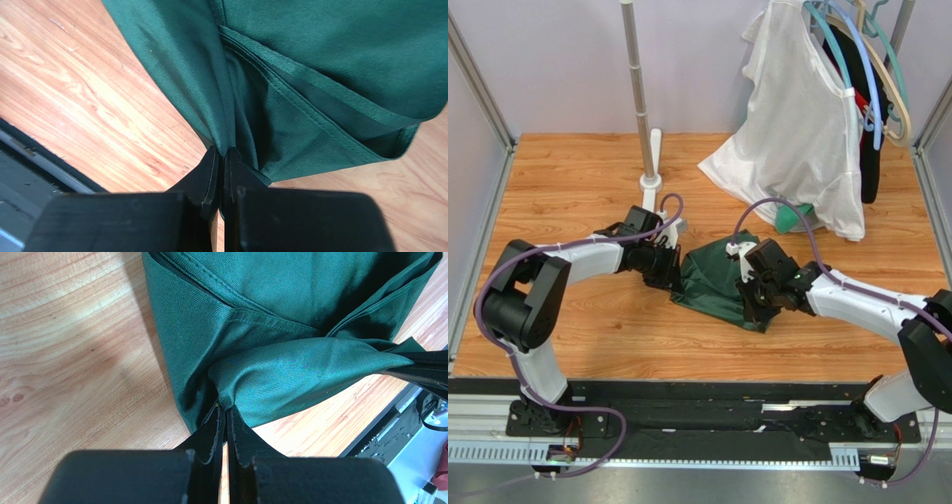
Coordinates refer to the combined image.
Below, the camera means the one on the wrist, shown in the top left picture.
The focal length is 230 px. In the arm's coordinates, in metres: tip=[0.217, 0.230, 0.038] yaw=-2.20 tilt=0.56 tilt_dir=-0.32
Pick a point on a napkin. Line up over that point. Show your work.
Napkin: at (316, 78)
Spot straight below the gripper: (226, 136)
Error right in the picture ≈ 0.058 m
Error up in the picture ≈ 0.046 m
Picture right, in the arm's axes = (cos(yaw), sin(yaw)) = (cos(-2.20), sin(-2.20)) = (-0.589, -0.808)
Picture up, in the arm's axes = (-sin(yaw), cos(yaw)) = (0.808, -0.589)
Move = error right × picture right + error up × picture up = 0.058 × (-0.589, -0.808) + 0.046 × (0.808, -0.589) = (0.003, -0.074) m
Target = tip + move = (0.217, 0.230) + (0.003, -0.074) = (0.220, 0.156) m
Distance to move = √(0.003² + (-0.074)²) = 0.074 m
Lined up already (within 0.02 m)? 0.074 ≥ 0.02, so no
